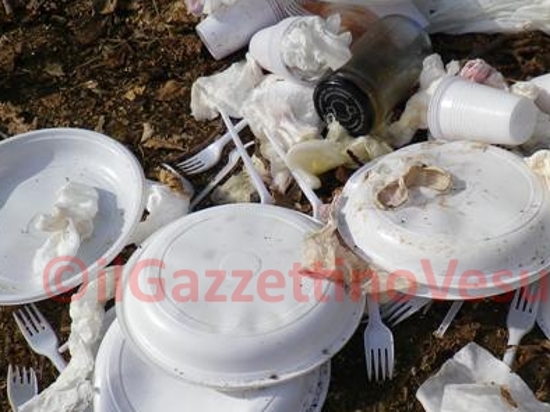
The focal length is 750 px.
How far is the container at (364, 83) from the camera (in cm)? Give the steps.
Opposite edges: (415, 20), (325, 123)
Actual span ≈ 15.2 cm
Apparent span = sqrt((415 - 325)^2 + (123 - 20)^2) = 137 px
Distance from the camera = focal length * actual span / apparent span = 750 * 15.2 / 137 = 83.2 cm
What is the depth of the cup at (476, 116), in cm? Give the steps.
Opposite edges: (427, 105), (539, 119)
Actual span ≈ 11.6 cm
Apparent span = sqrt((539 - 427)^2 + (119 - 105)^2) = 113 px
Distance from the camera = focal length * actual span / apparent span = 750 * 11.6 / 113 = 77.0 cm
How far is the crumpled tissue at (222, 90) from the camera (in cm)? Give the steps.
Opposite edges: (190, 108), (264, 77)
Actual span ≈ 9.2 cm
Apparent span = sqrt((264 - 190)^2 + (108 - 77)^2) = 80 px
Distance from the camera = focal length * actual span / apparent span = 750 * 9.2 / 80 = 86.2 cm
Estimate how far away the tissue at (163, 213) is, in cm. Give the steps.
Opposite edges: (155, 181), (136, 245)
Actual span ≈ 6.6 cm
Apparent span = sqrt((155 - 136)^2 + (245 - 181)^2) = 67 px
Distance from the camera = focal length * actual span / apparent span = 750 * 6.6 / 67 = 73.9 cm
